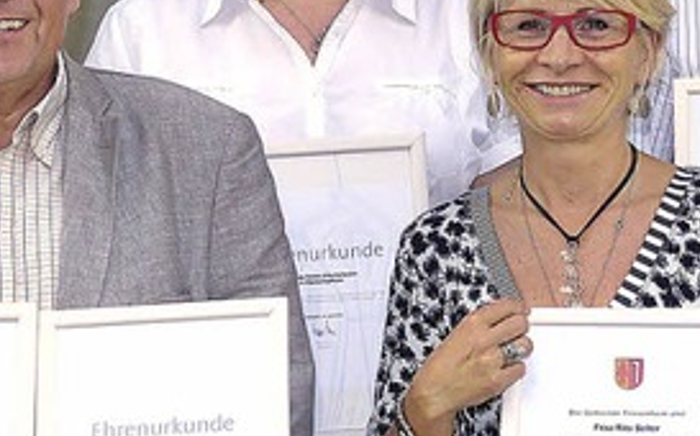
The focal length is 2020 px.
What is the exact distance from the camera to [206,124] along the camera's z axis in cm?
311

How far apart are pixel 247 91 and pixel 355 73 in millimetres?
201

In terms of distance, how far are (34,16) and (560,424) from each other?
987 millimetres

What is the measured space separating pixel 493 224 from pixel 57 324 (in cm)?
65

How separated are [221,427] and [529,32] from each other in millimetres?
712

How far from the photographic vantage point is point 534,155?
3012 millimetres

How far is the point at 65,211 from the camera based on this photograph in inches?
118

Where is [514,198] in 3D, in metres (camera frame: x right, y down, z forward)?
(0.25, -0.03, 3.03)

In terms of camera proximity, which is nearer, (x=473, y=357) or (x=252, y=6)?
(x=473, y=357)

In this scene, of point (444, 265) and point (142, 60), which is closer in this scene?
point (444, 265)

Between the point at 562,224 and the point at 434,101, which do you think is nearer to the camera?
the point at 562,224

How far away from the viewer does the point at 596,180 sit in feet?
9.73

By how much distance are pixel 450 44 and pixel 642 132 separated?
402 mm

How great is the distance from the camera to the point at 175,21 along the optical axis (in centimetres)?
382

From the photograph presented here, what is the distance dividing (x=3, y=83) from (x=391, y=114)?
3.08 ft

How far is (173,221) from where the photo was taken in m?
3.03

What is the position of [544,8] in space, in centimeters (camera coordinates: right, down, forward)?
(28, -30, 290)

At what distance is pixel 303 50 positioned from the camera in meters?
3.76

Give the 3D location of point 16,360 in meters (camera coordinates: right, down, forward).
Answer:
(-0.46, 0.19, 2.82)

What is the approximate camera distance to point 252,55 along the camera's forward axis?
3.77m

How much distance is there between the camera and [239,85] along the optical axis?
3746 mm
